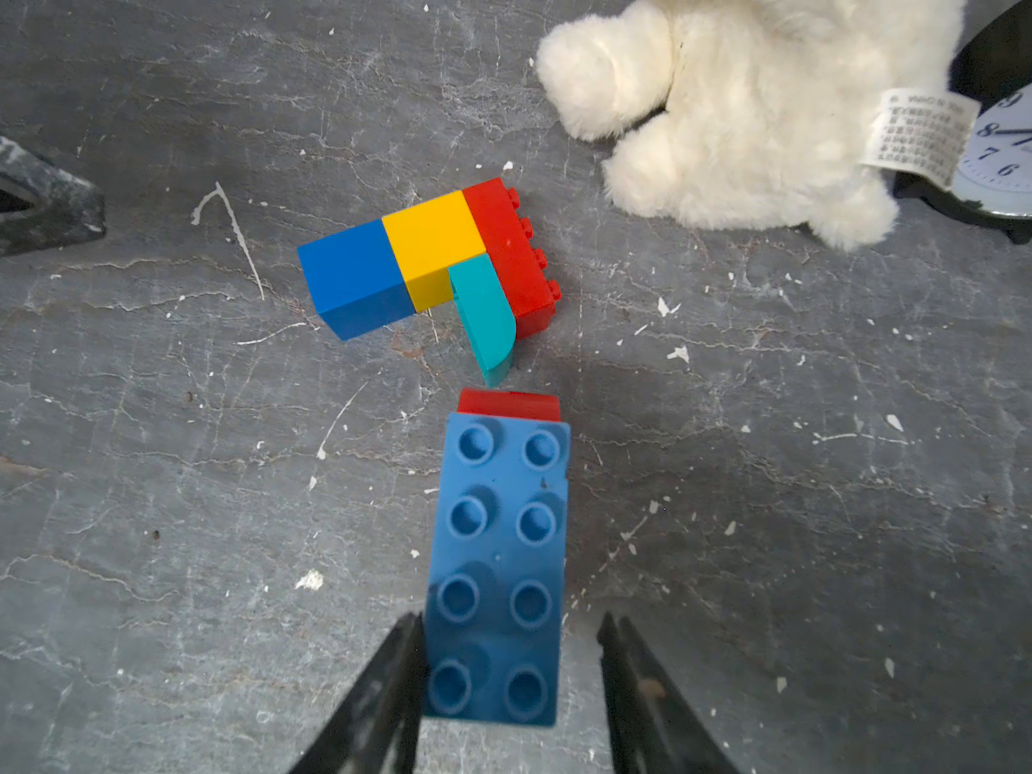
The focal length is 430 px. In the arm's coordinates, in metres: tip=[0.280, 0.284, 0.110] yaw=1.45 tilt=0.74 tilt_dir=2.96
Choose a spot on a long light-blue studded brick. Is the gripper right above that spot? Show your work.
Long light-blue studded brick: at (499, 570)
Where the gripper would land: (523, 635)
Error right in the image ≈ -0.006 m
Error up in the image ≈ 0.013 m
Image right, in the arm's axes = (cos(yaw), sin(yaw)) = (cos(1.45), sin(1.45)) = (0.121, 0.993)
Image up, in the arm's axes = (-sin(yaw), cos(yaw)) = (-0.993, 0.121)
Move = error right × image right + error up × image up = -0.006 × (0.121, 0.993) + 0.013 × (-0.993, 0.121) = (-0.014, -0.004) m
Target = tip + move = (0.280, 0.284) + (-0.014, -0.004) = (0.266, 0.280) m
Length of the move = √((-0.014)² + (-0.004)²) = 0.015 m
Lined up (within 0.02 m)? 0.015 < 0.02, so yes
